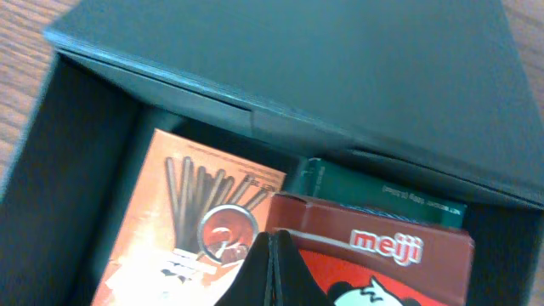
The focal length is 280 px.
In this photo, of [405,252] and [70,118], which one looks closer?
[405,252]

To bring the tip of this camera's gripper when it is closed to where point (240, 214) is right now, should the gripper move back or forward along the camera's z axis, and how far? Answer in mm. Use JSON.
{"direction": "forward", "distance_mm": 57}

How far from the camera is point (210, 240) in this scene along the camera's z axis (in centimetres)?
14.9

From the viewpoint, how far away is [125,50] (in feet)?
0.34

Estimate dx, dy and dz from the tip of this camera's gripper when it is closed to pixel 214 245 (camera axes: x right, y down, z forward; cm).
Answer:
(-2.9, 1.6, 5.4)

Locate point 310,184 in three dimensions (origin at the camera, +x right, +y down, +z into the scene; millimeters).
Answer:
(21, 17, 137)

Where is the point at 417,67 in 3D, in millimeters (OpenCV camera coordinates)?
(67, -38, 123)

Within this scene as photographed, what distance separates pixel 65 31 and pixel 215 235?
11.2cm

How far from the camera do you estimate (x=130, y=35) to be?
10.5cm

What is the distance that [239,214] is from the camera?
15.2cm

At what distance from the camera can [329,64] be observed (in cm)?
11.5

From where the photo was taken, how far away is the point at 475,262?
0.402ft

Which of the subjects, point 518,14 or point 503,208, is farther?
point 518,14

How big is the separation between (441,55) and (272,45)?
82mm

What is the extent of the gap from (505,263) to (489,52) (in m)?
0.10

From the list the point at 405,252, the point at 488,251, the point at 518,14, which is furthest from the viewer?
the point at 518,14

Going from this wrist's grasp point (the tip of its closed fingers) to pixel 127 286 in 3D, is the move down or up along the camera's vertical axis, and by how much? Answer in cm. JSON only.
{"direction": "down", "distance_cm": 3.6}

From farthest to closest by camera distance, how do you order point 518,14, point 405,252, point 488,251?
1. point 518,14
2. point 488,251
3. point 405,252

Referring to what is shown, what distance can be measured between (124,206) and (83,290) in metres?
0.06

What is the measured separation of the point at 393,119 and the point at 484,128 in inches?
1.54

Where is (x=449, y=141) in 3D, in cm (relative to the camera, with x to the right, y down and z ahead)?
(6.9, -0.4, 10.4)

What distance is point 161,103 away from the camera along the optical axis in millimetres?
150

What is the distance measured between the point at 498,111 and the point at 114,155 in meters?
0.20

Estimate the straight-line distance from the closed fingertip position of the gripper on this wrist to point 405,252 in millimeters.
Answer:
49

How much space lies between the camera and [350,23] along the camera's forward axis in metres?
0.13

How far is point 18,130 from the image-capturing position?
0.18 metres
